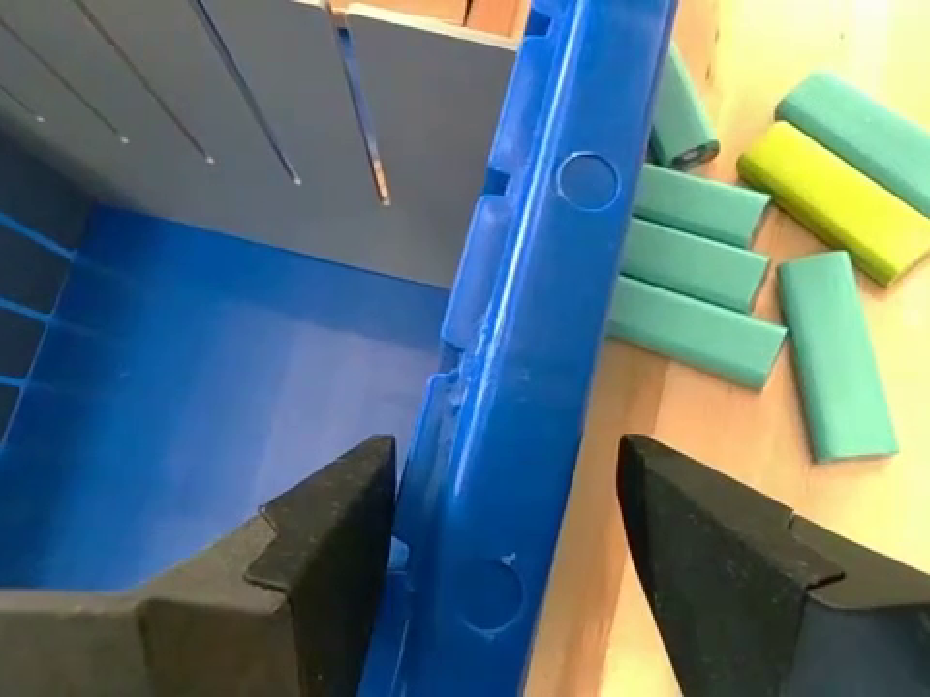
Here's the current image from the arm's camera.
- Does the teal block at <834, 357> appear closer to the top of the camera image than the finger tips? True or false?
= true
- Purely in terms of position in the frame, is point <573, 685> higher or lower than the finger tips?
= lower
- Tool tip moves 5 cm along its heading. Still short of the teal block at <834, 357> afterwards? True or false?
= true
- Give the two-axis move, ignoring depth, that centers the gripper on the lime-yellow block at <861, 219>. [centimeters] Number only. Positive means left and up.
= [-13.8, 2.3]
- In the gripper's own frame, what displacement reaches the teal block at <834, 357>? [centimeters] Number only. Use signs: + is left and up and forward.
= [-12.5, -2.2, 11.4]
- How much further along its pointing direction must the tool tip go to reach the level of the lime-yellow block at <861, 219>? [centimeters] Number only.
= 13.7
